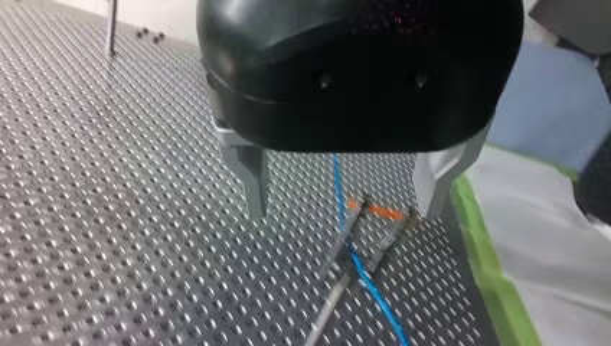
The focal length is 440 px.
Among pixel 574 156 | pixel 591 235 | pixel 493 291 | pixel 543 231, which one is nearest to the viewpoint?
pixel 493 291

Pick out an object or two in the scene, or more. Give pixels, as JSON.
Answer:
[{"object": "blue cable", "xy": [368, 284]}]

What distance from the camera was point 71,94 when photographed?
547 mm

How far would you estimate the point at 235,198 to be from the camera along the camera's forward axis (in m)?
0.474

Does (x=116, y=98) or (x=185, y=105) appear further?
(x=185, y=105)

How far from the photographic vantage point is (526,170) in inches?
33.04

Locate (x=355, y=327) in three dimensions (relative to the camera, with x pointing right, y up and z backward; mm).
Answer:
(38, -121, -375)

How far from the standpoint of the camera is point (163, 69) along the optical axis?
2.270ft

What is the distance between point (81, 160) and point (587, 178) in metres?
0.828

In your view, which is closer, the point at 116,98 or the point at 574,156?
the point at 116,98

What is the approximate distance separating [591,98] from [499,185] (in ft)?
2.075

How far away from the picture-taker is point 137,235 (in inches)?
15.17

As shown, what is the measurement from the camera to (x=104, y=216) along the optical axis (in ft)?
1.286

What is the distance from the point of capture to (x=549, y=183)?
2.723ft

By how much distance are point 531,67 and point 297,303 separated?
3.637 ft

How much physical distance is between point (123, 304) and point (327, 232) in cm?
22.1

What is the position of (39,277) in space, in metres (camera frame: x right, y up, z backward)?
(-0.201, -0.068, -0.326)

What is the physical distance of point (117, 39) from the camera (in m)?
0.734
